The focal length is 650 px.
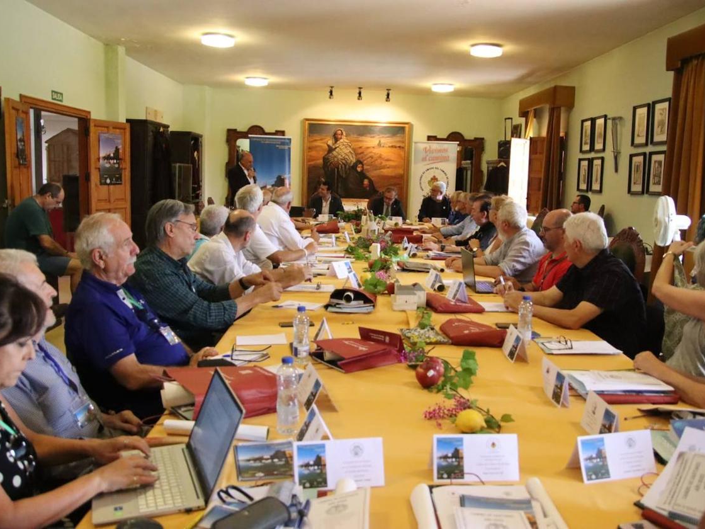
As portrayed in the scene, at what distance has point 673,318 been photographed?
3111 mm

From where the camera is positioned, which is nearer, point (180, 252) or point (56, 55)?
point (180, 252)

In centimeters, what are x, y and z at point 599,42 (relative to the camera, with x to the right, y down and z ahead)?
(282, -254, 742)

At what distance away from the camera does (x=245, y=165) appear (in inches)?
492

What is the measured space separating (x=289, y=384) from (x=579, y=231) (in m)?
1.87

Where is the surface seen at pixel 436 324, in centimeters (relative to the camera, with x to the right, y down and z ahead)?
(42, 30, 322)

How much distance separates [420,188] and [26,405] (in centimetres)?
1114

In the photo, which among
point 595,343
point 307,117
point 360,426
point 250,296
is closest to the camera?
point 360,426

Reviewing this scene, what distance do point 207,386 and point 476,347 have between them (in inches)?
50.2

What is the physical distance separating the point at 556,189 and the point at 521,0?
4.15m

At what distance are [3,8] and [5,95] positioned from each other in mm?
776

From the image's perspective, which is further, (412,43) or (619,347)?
(412,43)

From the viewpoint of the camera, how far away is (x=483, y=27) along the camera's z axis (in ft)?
22.1

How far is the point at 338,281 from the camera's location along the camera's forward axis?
174 inches

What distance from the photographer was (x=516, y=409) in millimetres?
2045

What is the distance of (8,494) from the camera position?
152 cm

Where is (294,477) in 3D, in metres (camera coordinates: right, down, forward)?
(-0.13, 0.48, 1.47)

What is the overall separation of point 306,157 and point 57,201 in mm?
7125

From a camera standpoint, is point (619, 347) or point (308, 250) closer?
point (619, 347)

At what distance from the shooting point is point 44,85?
22.8ft

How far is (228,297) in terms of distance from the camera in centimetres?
379

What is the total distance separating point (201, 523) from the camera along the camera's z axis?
52.7 inches

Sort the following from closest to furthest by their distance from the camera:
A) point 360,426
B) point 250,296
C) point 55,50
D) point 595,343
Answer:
point 360,426, point 595,343, point 250,296, point 55,50
